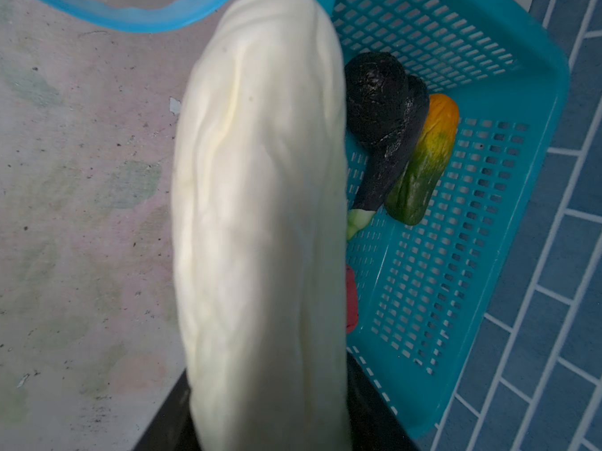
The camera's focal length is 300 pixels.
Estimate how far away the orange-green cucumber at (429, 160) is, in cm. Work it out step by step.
Actual size ≈ 3.5 cm
Opposite edges: (412, 153), (445, 167)
Size in the image = √((445 - 412)² + (167 - 153)²) = 36 px
Distance from the camera = focal length × actual size / size in the image = 300 × 3.5 / 36 = 29.2 cm
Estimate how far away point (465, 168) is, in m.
0.307
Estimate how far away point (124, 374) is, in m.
0.266
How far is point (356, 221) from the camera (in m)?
0.306
